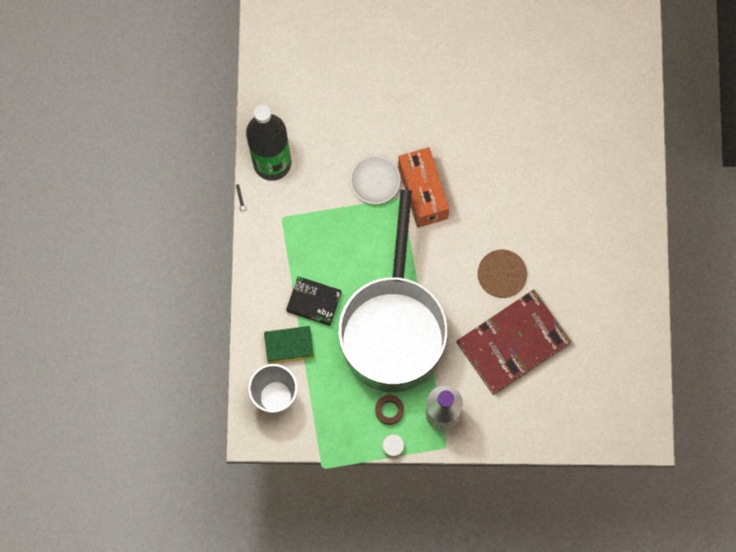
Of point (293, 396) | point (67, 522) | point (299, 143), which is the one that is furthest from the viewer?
point (67, 522)

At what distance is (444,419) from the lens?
317.2cm

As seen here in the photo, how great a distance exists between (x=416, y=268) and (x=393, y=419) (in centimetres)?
30.3

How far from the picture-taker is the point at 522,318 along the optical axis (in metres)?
3.321

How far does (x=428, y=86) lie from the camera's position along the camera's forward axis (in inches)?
136.17

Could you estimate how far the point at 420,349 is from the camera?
3.330 m

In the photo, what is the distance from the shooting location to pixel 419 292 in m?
3.284

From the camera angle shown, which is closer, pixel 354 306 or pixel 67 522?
pixel 354 306

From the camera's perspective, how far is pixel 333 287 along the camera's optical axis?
10.940 ft

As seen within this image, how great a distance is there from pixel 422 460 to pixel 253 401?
13.53 inches

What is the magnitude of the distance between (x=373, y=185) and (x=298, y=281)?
246mm

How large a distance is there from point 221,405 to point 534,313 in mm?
959

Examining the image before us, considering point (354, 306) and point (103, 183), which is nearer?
point (354, 306)

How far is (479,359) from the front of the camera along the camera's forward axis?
3303 millimetres

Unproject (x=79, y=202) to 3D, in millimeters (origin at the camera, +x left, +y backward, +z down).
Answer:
(679, -4103, -172)

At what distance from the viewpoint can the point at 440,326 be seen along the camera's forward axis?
3.318 metres

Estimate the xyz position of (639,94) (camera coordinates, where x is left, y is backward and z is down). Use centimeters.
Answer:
(-53.9, -345.2, -36.0)

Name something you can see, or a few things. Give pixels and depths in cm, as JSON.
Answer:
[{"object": "bowl", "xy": [374, 179], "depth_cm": 341.0}]
